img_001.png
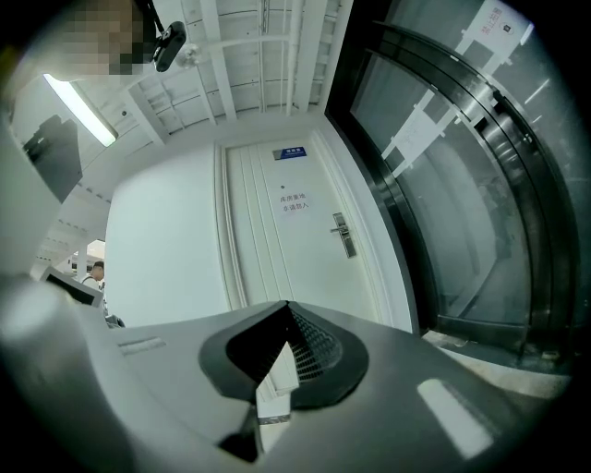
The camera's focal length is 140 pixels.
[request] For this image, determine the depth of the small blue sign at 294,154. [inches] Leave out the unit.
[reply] 45.4
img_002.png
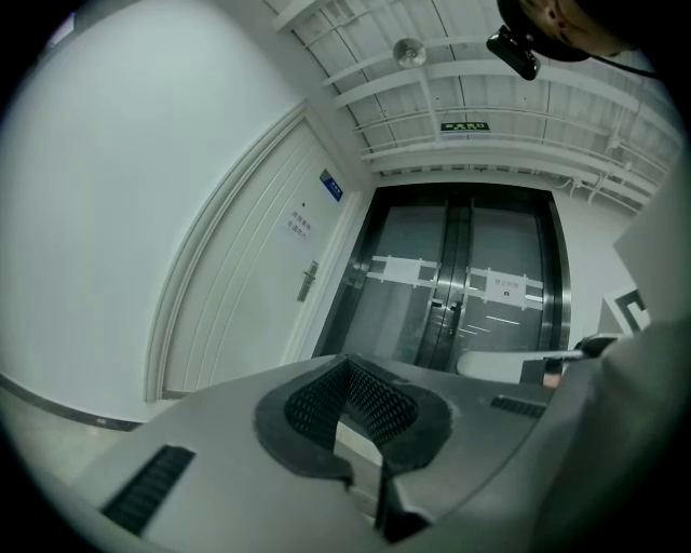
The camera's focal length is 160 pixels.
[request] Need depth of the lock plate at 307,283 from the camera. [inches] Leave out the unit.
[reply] 50.7
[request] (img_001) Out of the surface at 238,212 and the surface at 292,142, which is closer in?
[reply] surface at 238,212
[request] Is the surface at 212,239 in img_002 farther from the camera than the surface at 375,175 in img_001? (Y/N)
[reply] N.
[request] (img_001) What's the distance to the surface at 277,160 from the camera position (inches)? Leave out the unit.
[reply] 44.5
